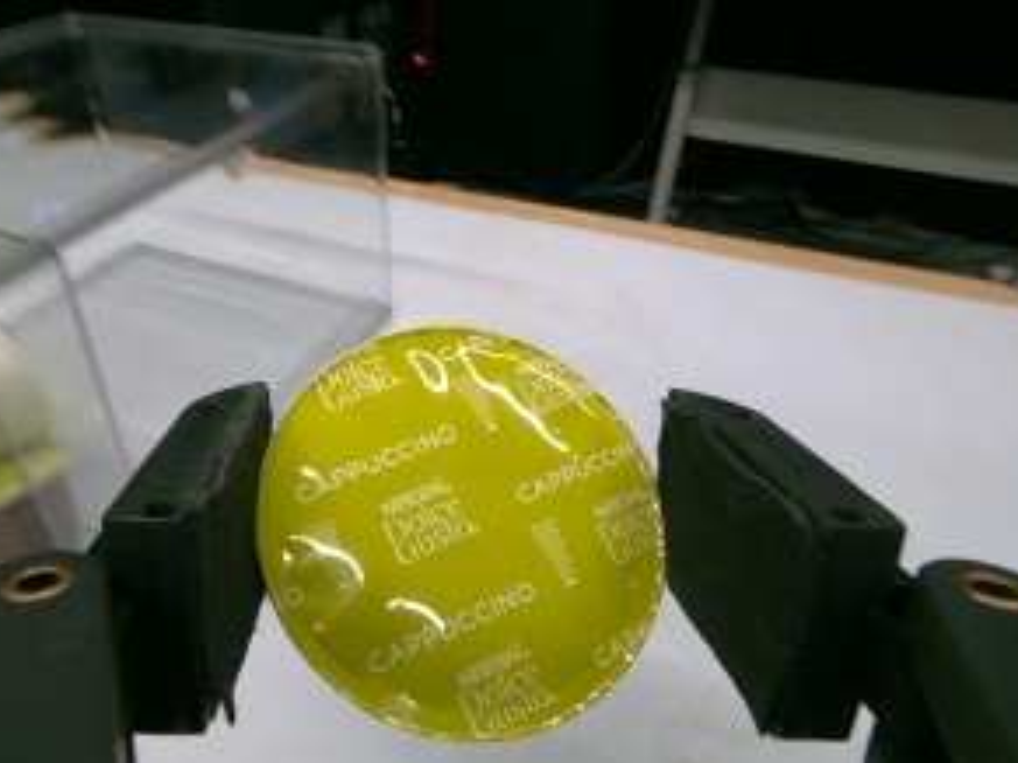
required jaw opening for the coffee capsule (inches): 1.8
